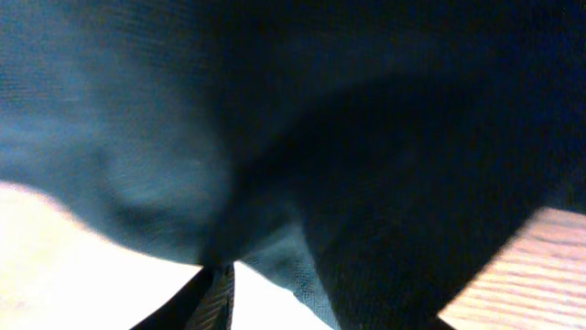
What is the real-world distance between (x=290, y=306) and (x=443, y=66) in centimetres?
10.4

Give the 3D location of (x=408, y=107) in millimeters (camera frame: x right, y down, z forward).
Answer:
(30, -14, 76)

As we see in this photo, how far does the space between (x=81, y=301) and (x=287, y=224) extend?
0.131 m

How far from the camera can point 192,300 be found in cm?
6.3

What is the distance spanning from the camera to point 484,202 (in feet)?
0.265

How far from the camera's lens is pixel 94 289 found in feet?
0.475

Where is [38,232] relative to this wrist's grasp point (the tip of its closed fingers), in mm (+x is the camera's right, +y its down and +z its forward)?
(-110, -5, 34)

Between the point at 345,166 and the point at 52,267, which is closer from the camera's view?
the point at 345,166

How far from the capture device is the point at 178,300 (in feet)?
0.204

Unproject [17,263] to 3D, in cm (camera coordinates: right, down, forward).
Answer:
(-13.4, 4.9, 14.5)

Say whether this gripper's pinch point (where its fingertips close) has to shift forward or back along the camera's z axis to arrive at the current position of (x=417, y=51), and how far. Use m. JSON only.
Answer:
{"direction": "back", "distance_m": 0.026}

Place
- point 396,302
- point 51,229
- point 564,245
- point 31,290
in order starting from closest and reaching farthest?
point 396,302 < point 564,245 < point 51,229 < point 31,290

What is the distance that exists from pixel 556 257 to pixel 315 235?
7.0 cm

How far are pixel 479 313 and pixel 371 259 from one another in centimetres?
4.9

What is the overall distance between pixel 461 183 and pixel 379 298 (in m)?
0.039

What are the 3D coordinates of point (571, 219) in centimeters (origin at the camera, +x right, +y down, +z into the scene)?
(7.5, 1.5, 7.8)

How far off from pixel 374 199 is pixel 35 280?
174 mm

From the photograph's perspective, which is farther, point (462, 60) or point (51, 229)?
point (51, 229)

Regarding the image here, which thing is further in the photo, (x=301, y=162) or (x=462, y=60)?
(x=301, y=162)

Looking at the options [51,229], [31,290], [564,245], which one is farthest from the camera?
[31,290]

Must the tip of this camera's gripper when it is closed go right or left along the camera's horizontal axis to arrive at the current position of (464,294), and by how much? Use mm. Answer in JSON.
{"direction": "right", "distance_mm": 60}

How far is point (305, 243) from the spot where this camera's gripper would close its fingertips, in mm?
12

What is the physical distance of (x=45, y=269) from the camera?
0.471ft

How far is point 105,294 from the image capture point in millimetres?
145

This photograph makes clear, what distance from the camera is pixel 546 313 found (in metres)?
0.098

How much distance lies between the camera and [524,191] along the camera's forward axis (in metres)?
0.077

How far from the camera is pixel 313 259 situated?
105 mm
